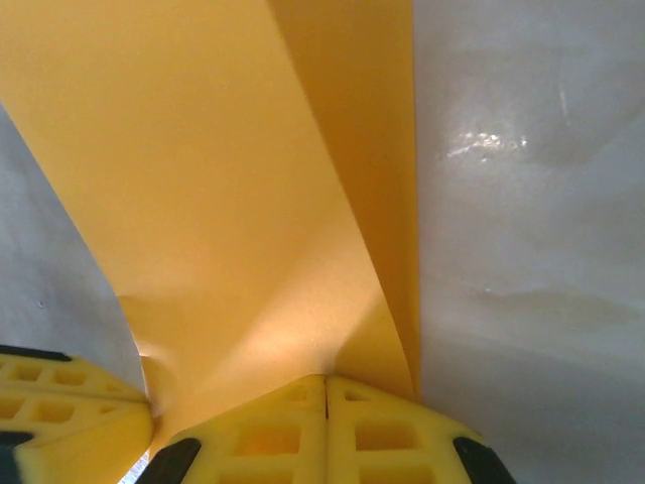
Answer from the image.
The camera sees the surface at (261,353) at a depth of 10.1 centimeters.
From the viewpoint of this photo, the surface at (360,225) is 7.6 centimeters away.
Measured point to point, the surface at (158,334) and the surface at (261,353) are 4.3 centimeters apart.
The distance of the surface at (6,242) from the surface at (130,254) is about 10.5 centimeters.
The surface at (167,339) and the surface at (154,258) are 2.6 centimeters apart.
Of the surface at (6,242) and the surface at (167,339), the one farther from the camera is the surface at (6,242).
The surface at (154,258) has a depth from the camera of 11.4 centimeters.
